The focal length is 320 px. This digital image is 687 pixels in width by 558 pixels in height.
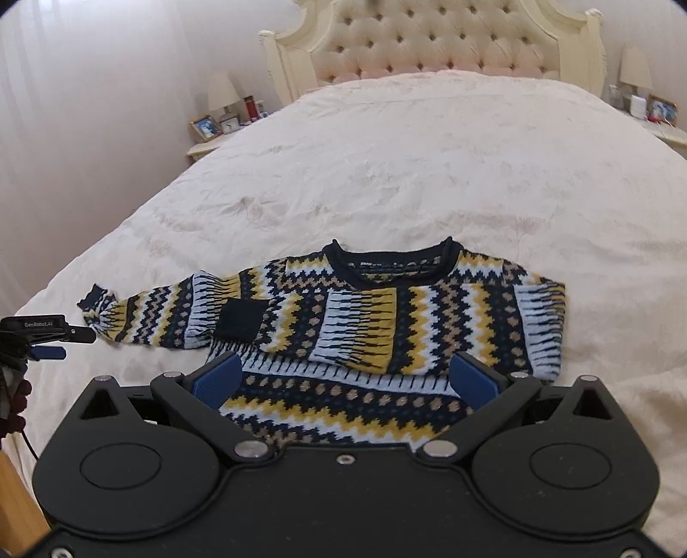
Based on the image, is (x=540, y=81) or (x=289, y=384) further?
(x=540, y=81)

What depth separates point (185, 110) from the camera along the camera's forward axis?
4.881 ft

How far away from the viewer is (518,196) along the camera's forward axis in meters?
0.488

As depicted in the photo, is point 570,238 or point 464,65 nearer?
point 570,238

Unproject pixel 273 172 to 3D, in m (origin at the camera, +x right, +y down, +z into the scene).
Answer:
(-0.185, -0.276, 0.757)

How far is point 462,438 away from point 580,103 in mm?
1354

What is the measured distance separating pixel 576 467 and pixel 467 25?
167.0 cm

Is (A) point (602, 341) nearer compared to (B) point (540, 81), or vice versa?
(A) point (602, 341)

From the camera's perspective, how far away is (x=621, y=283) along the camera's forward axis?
291 mm

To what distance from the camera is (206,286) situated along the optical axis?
0.444 metres

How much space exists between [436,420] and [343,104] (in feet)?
4.065

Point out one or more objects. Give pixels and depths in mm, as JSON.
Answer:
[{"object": "small knitted sweater", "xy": [386, 317], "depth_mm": 361}, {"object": "cream bedspread", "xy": [429, 163], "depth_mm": 637}, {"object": "tufted headboard", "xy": [434, 38], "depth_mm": 1151}]

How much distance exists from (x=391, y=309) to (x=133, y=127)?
5.473 feet

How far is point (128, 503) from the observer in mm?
35

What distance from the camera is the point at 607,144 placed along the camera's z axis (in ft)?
1.945

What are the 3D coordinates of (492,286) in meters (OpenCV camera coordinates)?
(0.169, 0.004, 0.351)

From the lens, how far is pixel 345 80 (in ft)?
4.645

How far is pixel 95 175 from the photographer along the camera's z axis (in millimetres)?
1112
